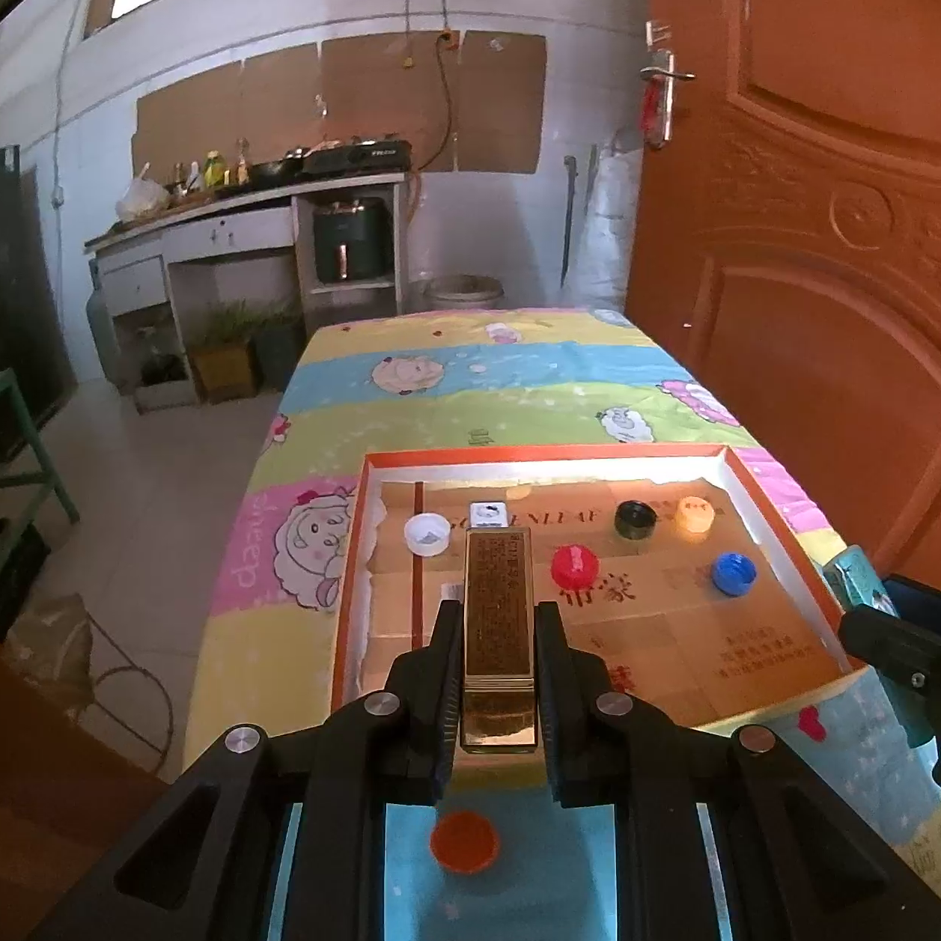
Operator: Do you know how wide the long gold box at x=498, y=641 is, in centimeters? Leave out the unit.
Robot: 1.7
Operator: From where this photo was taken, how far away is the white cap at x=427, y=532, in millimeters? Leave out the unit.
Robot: 304
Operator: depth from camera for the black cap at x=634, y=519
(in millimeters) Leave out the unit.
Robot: 320
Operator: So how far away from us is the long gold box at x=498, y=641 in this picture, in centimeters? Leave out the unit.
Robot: 10.8
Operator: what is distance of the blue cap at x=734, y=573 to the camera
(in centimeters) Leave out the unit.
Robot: 28.0
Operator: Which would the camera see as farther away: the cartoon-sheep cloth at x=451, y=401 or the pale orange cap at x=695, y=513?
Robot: cartoon-sheep cloth
